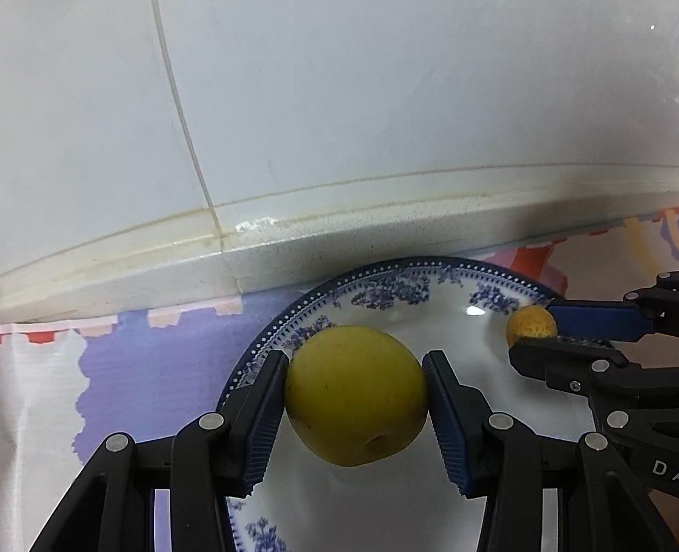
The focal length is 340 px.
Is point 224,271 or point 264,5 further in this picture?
point 224,271

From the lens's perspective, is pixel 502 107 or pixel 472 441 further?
pixel 502 107

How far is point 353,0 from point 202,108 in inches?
3.07

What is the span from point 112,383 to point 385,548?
0.17 meters

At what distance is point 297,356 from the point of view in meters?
0.10

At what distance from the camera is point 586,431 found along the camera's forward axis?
0.12m

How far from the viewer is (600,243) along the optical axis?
0.666 ft

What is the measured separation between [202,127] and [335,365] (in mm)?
116

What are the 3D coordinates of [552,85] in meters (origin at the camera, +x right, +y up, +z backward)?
(0.118, 0.107, -0.137)

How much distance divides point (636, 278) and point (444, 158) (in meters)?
0.19

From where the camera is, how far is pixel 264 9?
0.10m

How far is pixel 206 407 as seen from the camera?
6.02 inches

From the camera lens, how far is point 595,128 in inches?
6.35

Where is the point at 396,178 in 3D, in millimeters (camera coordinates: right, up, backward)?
(31, 53, -174)

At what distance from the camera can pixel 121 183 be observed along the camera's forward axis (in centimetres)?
13.9

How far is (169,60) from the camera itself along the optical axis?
0.10 metres

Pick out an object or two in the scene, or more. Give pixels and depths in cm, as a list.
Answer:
- orange fruit (530, 326): 13.1 cm
- large yellow-green round fruit (357, 412): 8.8 cm
- low ledge (305, 252): 18.1 cm
- blue-and-white plate (392, 284): 18.7 cm

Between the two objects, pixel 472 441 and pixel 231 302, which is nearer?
pixel 472 441
